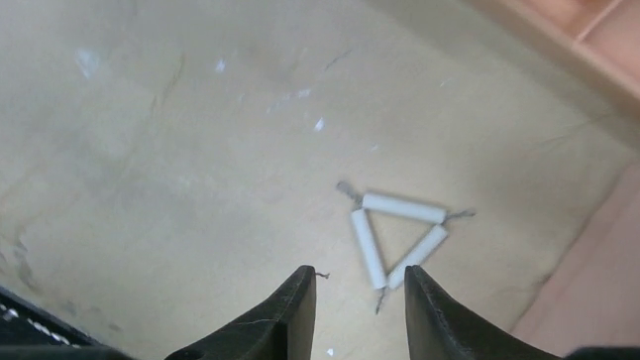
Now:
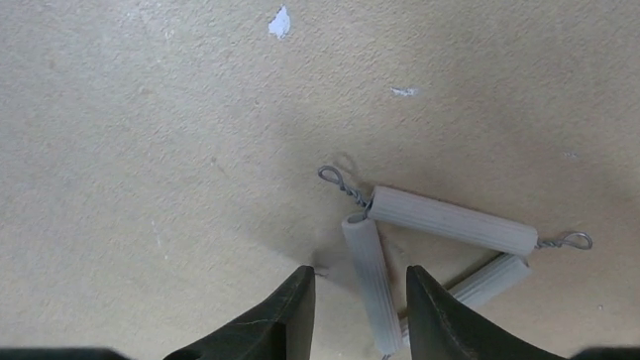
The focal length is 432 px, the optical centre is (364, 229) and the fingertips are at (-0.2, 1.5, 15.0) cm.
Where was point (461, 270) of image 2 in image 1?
[411, 233]
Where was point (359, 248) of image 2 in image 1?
[357, 224]
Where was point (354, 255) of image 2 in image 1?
[355, 227]
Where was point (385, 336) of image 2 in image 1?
[376, 276]
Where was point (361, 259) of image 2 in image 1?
[359, 229]
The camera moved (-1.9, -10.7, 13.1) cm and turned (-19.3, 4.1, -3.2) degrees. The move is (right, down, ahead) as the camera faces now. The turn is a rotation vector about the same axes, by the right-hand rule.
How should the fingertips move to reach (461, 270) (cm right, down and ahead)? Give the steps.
In image 1: (411, 233)
Lens distortion: small
Without the rotation = (411, 233) rotated by (19.3, -4.1, 3.2) degrees = (385, 85)
Parallax in y = 85 - 270 = -185 px
Pixels from centre = 85 - 229 = -144 px
Depth = (focal length × move down - pixels from centre × move ahead) / parallax = (432 × (-10.7) - (-144) × 13.1) / (-185) = (-4622.4 - (-1886.4)) / (-185) = -2736 / (-185) = 14.8 cm
Right of the camera = (x - centre x) × depth / focal length = (461 - 364) × 14.8 / 432 = 3.3 cm
Down from the camera = (y - centre y) × depth / focal length = (270 - 229) × 14.8 / 432 = 1.4 cm
Offset = (right, down, depth) - fingertips = (3.3, 1.4, 14.8) - (-0.2, 1.5, 15.0) = (3.5, -0.1, -0.2) cm
Between the fingers? maybe
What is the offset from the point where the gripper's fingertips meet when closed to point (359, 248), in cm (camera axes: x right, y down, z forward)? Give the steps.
In image 1: (357, 224)
Lens distortion: small
Without the rotation = (357, 224) rotated by (19.3, -4.1, 3.2) degrees = (329, 70)
Parallax in y = 70 - 248 = -178 px
Pixels from centre = 70 - 229 = -159 px
Depth = (focal length × move down - pixels from centre × move ahead) / parallax = (432 × (-10.7) - (-159) × 13.1) / (-178) = (-4622.4 - (-2082.9)) / (-178) = -2539.5 / (-178) = 14.3 cm
Right of the camera = (x - centre x) × depth / focal length = (359 - 364) × 14.3 / 432 = -0.2 cm
Down from the camera = (y - centre y) × depth / focal length = (248 - 229) × 14.3 / 432 = 0.6 cm
Offset = (right, down, depth) - fingertips = (-0.2, 0.6, 14.3) - (-0.2, 1.5, 15.0) = (0.0, -0.9, -0.7) cm
Between the fingers? maybe
